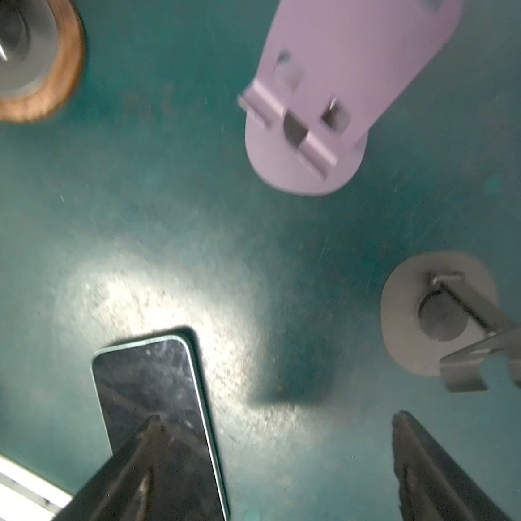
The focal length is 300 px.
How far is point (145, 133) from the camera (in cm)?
20.9
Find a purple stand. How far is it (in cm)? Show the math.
Location: (345, 51)
Opposite edges: (271, 26), (387, 108)
Size in the image = √((387 − 271)² + (108 − 26)²) = 142 px
True size ≈ 6.0 cm
Distance = focal length × true size ÷ size in the image = 300 × 6.0 ÷ 142 = 12.7 cm
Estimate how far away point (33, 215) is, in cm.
21.3
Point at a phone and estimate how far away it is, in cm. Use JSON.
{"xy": [145, 372], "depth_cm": 21.2}
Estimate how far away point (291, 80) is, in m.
0.147
